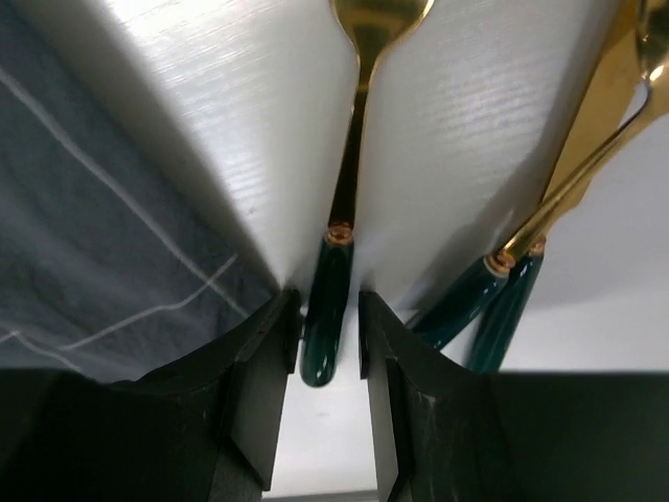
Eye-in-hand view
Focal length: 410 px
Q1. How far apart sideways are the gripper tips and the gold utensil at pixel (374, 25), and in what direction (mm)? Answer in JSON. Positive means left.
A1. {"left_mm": -12}

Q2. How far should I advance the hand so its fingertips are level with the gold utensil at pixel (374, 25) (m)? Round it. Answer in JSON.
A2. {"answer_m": 0.01}

